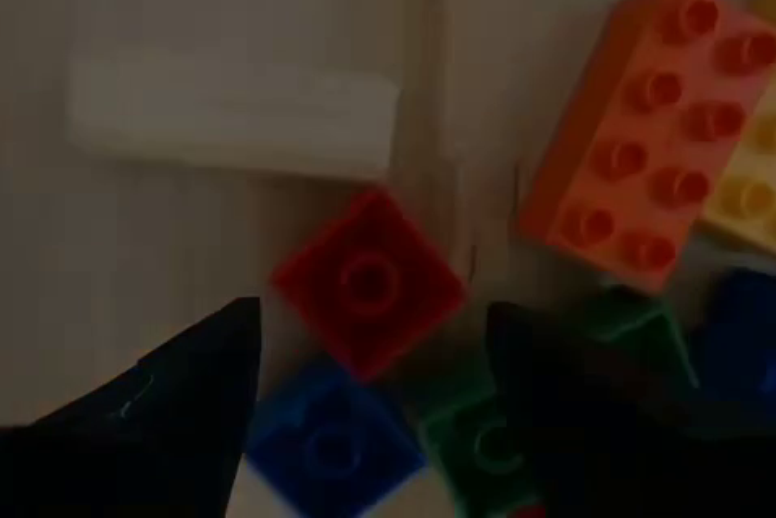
Query: Told to pick the object farther right in the photo, which should the robot choose: the small blue block at x=333, y=452 or the orange block at x=687, y=54? Answer in JSON.
Result: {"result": "the orange block"}
Query: If you number the objects in this photo along a horizontal line so that the orange block at x=687, y=54 gets a smaller number than the small blue block at x=333, y=452, do you start counting from the left or right? Answer in JSON.
Result: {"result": "right"}
Query: Which of the small blue block at x=333, y=452 or the small red block at x=374, y=289 survives longer if the picture is cropped downward from its top? Answer in JSON.
Result: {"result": "the small blue block"}
